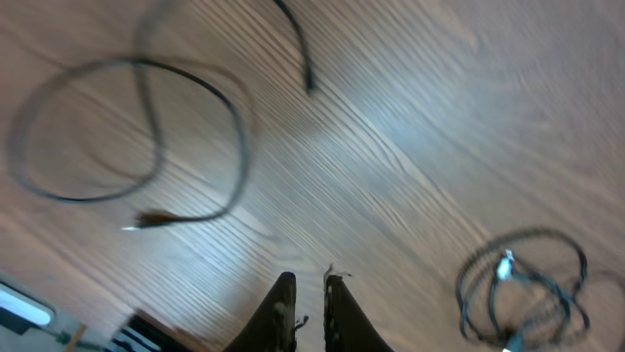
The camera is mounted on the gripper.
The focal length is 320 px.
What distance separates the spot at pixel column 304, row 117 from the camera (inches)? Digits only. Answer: 12.7
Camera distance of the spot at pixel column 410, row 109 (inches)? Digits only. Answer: 12.6
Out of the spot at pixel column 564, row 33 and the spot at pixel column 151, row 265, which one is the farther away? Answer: spot at pixel column 151, row 265
